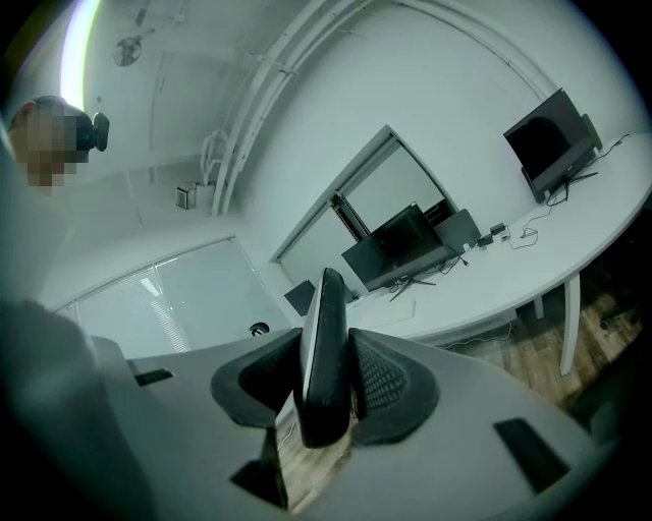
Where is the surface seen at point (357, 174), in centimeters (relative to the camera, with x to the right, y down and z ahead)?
(27.4, -74.3, 128.8)

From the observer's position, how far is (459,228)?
2.515 ft

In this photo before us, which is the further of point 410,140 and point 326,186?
point 326,186

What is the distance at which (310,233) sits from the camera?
71.00 inches

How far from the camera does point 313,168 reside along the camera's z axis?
4.336ft

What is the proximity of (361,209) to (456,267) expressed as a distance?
3.061ft

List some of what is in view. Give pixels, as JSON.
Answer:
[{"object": "mouse", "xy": [320, 398]}]

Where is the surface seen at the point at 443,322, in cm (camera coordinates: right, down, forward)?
(46.9, 26.3, 50.7)

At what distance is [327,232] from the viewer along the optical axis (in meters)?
1.648

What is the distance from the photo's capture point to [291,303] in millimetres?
1922

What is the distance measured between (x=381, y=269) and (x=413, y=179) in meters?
0.766

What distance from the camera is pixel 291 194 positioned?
1578 mm

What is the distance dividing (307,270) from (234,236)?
4.032 ft

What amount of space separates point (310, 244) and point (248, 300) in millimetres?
1087

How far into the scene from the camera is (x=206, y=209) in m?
1.994

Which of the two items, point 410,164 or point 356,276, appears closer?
point 410,164

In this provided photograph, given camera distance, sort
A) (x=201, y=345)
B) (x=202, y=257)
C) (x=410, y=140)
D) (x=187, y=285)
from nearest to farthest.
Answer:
(x=410, y=140), (x=201, y=345), (x=187, y=285), (x=202, y=257)

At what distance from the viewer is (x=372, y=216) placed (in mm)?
1357
